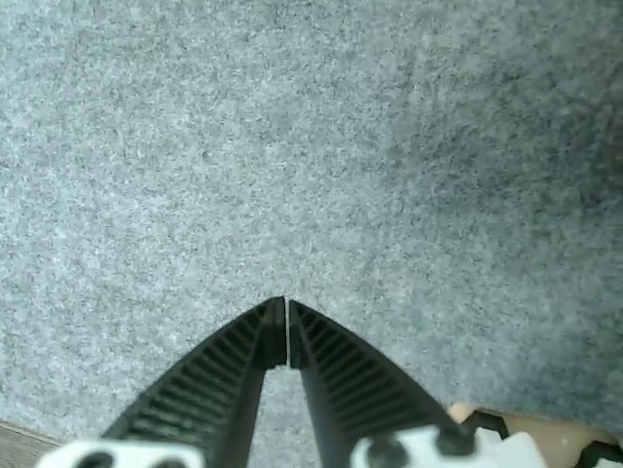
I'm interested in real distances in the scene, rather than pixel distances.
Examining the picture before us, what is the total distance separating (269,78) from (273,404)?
16.9 cm

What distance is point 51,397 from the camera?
0.27 m

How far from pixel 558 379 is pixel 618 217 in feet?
0.26

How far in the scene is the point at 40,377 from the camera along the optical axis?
0.27 metres

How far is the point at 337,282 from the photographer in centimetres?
22.0

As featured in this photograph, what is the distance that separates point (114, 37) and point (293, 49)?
9.4 centimetres

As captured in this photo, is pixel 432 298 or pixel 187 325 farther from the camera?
pixel 187 325

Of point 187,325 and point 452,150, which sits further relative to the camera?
point 187,325

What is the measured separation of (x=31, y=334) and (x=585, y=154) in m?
0.31

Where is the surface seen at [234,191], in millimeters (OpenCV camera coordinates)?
(-39, -22, 224)

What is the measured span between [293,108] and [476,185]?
9.3 centimetres

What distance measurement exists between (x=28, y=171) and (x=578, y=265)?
286mm

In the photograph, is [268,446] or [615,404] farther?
[268,446]

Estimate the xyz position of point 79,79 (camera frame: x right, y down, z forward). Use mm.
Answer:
(-121, -82, 232)

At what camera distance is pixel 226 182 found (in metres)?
0.22

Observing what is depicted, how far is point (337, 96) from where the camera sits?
8.15 inches

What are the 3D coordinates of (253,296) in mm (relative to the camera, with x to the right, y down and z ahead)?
(-30, 33, 231)

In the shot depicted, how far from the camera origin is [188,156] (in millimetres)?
226

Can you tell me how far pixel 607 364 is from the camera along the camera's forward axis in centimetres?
20.1

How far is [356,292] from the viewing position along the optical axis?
0.22 metres

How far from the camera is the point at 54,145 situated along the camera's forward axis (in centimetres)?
24.1
